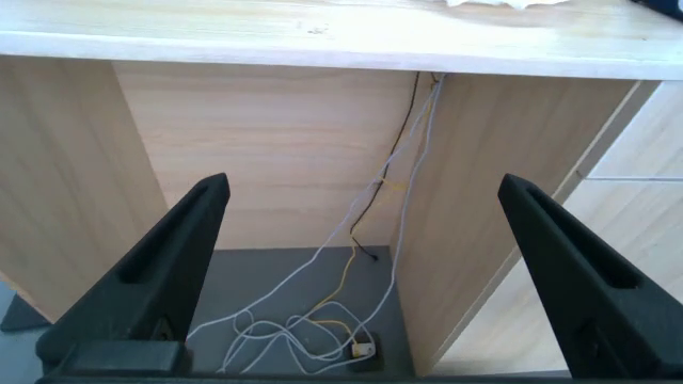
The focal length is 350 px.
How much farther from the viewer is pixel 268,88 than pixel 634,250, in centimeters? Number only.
21.7

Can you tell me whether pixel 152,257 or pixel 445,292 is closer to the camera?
pixel 152,257

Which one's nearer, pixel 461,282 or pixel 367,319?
pixel 461,282

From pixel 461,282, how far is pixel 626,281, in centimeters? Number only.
67.4

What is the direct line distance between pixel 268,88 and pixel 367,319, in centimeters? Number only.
72.8

